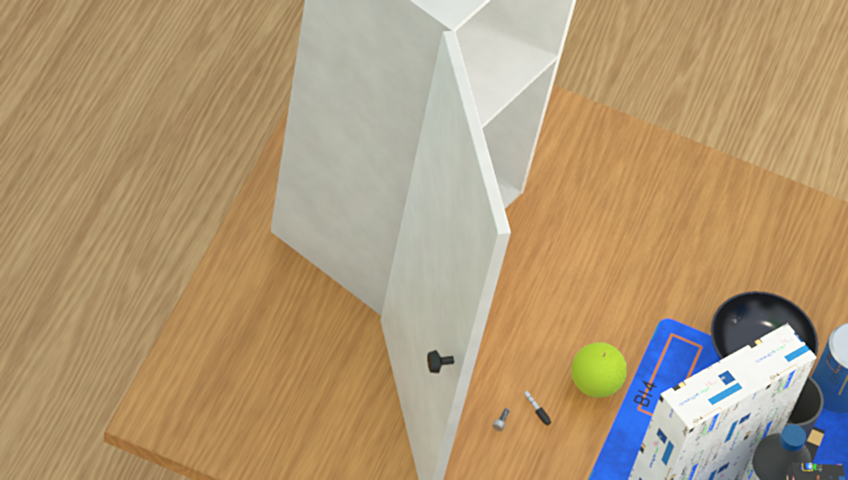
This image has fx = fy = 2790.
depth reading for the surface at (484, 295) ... 3.05 m
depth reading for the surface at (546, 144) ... 3.78 m
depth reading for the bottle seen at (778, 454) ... 3.37 m
